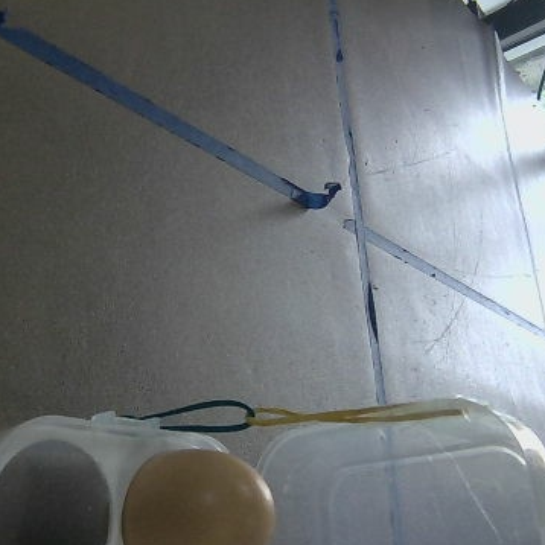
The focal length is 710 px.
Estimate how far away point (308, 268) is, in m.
0.402
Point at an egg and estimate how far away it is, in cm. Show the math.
Location: (200, 513)
Endpoints: (123, 525), (275, 514)
Size in pixels = √((275 - 123)² + (525 - 514)²) = 152 px
Physical size ≈ 4.6 cm
Depth = focal length · physical size / size in pixels = 710 · 4.6 / 152 = 21.5 cm
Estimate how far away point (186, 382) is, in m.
0.297
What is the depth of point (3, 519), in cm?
21.1
